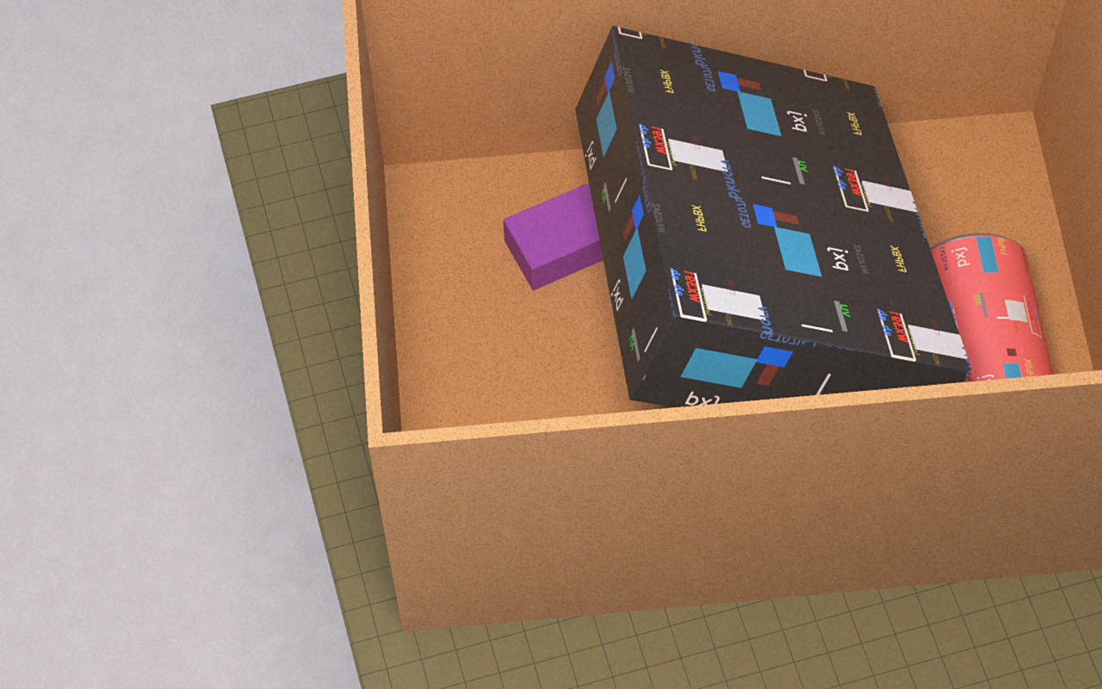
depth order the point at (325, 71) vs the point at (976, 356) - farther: the point at (325, 71)
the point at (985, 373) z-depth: 1.21 m
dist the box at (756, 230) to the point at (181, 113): 1.30 m
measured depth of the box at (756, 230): 1.14 m
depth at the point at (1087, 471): 1.11 m
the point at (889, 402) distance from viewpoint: 1.03 m
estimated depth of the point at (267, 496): 2.13 m
